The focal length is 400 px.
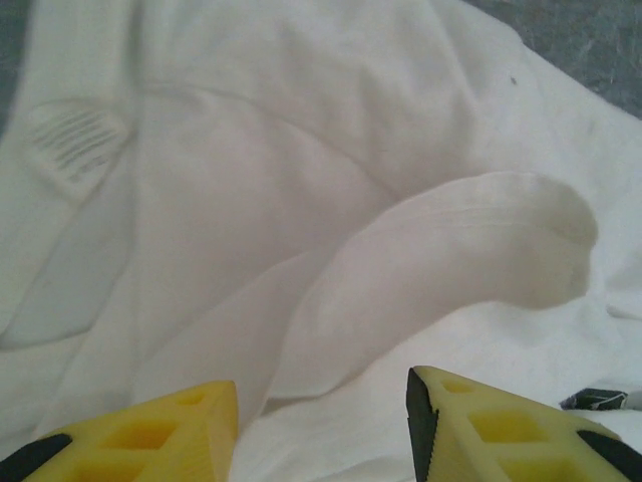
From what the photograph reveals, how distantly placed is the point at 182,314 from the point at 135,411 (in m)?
0.075

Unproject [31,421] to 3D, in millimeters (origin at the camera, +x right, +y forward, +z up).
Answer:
(-99, 136, -62)

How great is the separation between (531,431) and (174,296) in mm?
118

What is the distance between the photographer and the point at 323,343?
0.151m

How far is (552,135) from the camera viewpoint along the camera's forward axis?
0.174m

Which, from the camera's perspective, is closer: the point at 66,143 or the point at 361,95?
the point at 66,143

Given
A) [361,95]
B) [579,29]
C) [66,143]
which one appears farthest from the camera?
[579,29]

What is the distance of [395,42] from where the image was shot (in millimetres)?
156

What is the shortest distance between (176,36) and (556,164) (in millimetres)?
164

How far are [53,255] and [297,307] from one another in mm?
87

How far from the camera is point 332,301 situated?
0.155 meters

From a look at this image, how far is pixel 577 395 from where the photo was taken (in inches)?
7.50

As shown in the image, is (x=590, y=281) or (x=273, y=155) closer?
(x=273, y=155)

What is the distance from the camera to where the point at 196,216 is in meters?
0.144

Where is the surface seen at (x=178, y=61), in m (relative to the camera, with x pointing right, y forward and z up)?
(-0.048, 0.137, 0.063)

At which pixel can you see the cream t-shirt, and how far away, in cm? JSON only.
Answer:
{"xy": [302, 151], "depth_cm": 15.1}

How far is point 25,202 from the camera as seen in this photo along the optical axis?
0.130m

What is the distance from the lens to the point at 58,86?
129mm
